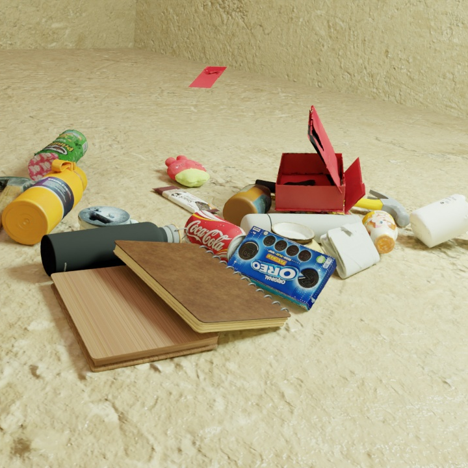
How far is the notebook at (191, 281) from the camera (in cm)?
82.3
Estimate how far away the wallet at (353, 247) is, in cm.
100.2
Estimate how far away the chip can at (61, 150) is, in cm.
127.0
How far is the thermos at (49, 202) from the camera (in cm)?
102.2
